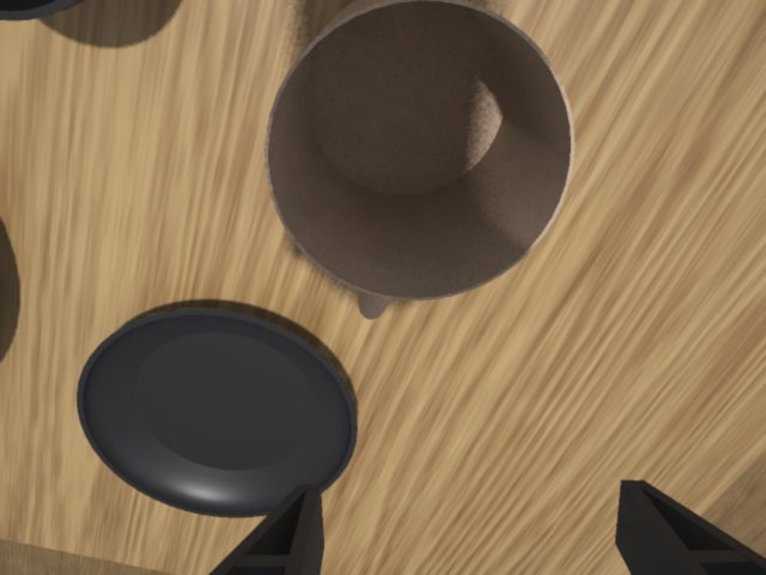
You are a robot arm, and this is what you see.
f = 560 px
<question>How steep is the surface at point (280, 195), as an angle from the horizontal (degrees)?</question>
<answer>89 degrees</answer>
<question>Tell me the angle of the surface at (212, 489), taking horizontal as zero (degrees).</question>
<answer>31 degrees</answer>
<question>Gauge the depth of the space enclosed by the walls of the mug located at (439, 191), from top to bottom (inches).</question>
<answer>4 inches</answer>
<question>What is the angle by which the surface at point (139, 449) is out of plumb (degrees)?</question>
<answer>61 degrees</answer>
